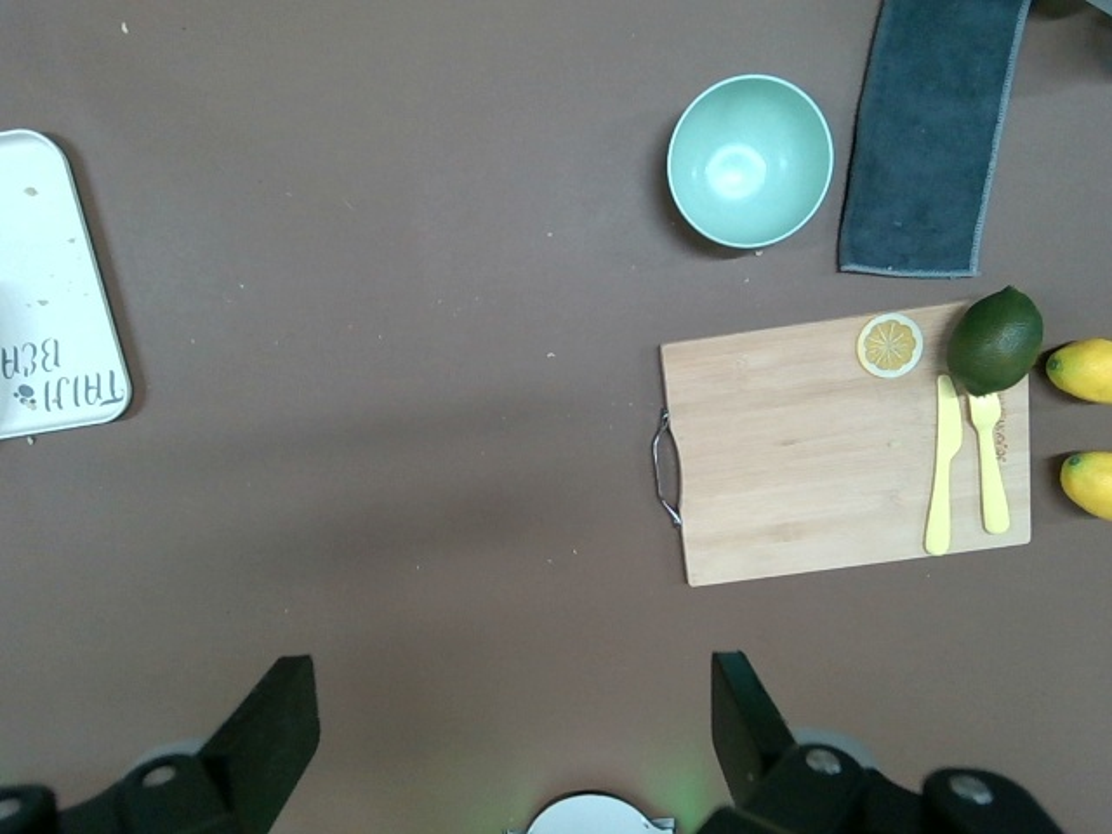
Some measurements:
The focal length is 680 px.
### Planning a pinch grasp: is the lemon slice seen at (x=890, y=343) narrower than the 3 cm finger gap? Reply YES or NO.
NO.

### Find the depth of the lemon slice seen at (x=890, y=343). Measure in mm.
605 mm.

